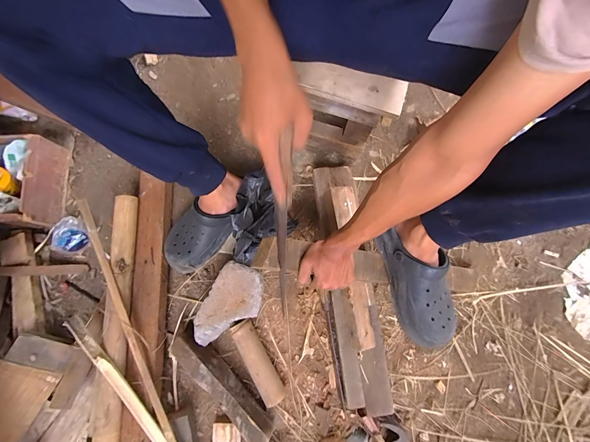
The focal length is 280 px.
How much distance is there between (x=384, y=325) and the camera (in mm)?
660

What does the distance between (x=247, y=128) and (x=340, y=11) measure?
183mm

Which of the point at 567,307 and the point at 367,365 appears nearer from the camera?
the point at 367,365

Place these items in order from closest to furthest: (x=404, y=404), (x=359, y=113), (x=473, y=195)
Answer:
(x=473, y=195)
(x=359, y=113)
(x=404, y=404)

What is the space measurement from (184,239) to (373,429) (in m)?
0.59

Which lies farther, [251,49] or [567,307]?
[567,307]

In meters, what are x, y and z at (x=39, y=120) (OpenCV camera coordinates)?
(-0.671, -0.263, 0.762)

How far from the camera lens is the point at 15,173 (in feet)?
2.04

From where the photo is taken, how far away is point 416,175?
326 millimetres

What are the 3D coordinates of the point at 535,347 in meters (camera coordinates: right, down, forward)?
(0.582, 0.307, 0.646)

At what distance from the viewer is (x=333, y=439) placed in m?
0.60

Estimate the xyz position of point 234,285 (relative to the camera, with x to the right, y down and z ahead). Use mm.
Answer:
(-128, 138, 599)

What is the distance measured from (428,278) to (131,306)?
61.2 cm

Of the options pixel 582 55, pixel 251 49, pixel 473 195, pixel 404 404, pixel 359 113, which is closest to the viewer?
pixel 582 55

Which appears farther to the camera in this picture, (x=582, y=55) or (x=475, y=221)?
(x=475, y=221)

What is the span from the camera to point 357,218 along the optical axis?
43.9 cm

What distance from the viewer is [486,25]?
26.1 cm

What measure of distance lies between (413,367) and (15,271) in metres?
0.94

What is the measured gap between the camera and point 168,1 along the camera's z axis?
332mm

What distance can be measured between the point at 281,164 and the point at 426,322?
395mm

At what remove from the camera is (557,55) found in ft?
0.63

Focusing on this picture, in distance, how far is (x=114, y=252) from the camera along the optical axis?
1.986 feet

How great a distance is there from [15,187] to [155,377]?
505mm
